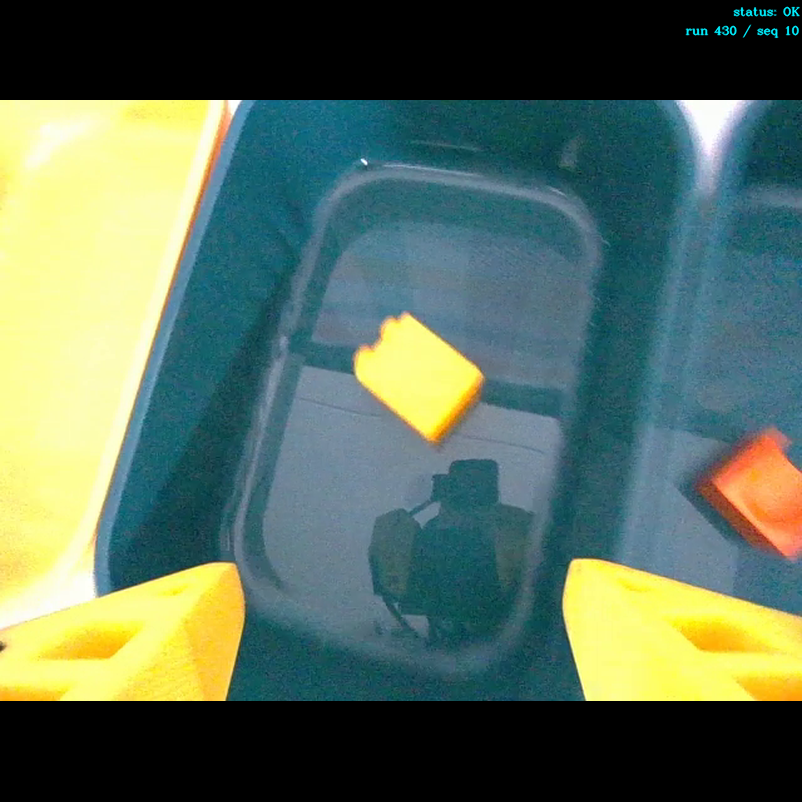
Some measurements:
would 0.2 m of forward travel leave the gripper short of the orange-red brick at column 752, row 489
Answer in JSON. {"answer": false}
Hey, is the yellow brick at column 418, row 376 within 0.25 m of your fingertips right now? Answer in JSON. {"answer": true}
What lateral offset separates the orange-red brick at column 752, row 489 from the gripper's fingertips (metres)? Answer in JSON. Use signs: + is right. {"right_m": 0.128}
